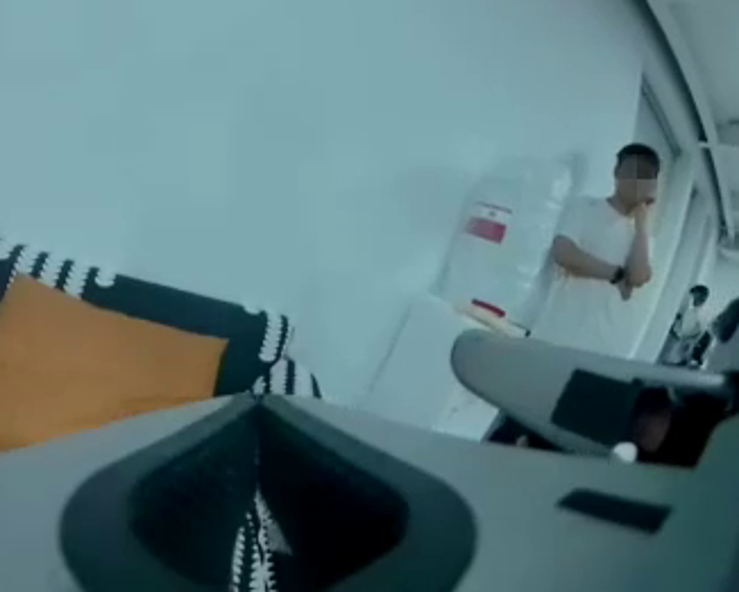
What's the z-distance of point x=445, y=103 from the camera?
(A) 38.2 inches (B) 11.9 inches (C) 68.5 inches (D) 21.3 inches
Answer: A
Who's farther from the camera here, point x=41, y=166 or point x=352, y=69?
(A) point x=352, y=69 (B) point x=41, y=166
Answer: A
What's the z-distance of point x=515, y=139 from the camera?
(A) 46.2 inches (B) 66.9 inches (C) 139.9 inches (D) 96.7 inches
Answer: A
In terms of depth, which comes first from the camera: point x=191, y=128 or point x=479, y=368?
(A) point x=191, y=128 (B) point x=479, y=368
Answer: B
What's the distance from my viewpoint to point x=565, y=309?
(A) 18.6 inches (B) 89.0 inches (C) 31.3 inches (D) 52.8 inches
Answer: D
